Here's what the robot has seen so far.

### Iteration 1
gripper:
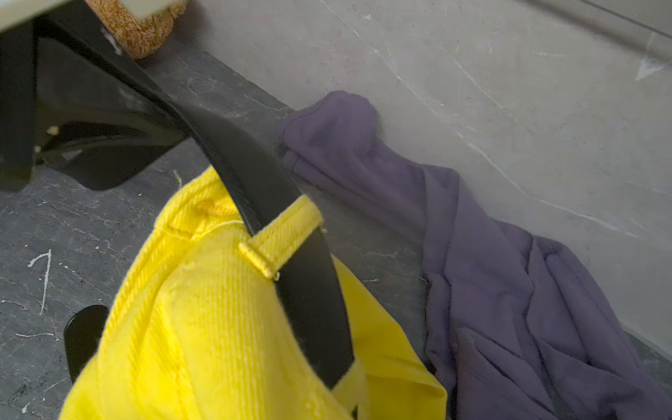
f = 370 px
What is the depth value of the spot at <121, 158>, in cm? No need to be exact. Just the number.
16

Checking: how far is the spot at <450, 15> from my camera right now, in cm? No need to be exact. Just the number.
42

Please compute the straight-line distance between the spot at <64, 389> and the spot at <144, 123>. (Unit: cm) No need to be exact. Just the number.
26

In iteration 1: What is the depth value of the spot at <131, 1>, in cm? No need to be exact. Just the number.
7


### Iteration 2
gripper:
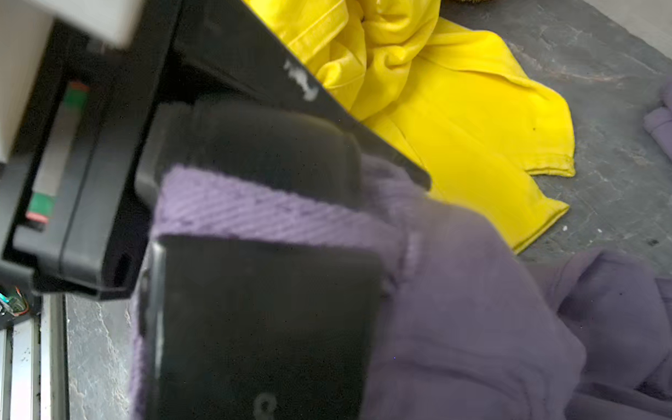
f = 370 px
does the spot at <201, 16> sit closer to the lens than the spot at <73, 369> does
yes

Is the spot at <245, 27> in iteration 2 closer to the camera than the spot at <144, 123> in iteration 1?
yes

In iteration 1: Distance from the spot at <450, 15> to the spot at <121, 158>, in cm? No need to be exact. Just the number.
37

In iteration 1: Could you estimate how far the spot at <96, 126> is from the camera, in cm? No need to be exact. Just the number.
13

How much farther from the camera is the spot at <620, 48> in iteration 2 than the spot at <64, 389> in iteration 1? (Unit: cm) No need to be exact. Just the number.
25

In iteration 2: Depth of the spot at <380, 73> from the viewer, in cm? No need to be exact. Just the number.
43

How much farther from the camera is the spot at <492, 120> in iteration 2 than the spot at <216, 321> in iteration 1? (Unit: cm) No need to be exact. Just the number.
36

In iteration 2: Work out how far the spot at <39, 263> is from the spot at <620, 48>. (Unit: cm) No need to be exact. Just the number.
61

